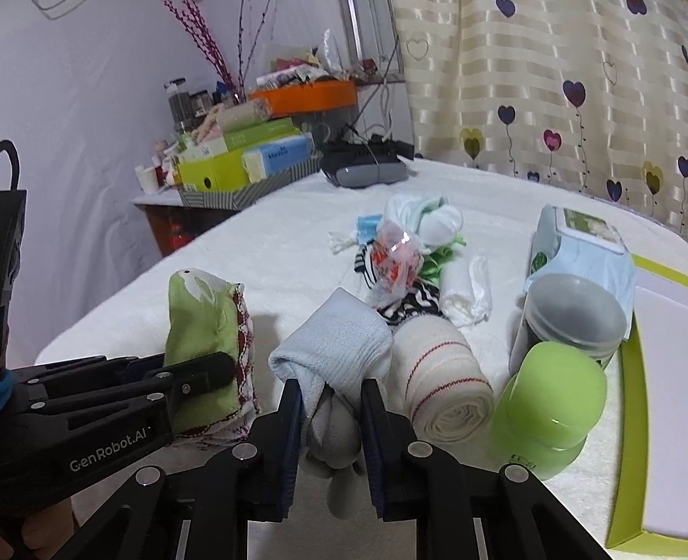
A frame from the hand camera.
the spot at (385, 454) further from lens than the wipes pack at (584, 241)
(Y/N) N.
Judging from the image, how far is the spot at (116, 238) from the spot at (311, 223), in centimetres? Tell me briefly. The straight-line distance between the spot at (116, 238) and the spot at (311, 223) is 92.8 cm.
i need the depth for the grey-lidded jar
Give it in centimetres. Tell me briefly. Relative to the camera, the grey-lidded jar sits at a depth of 14.5 cm.
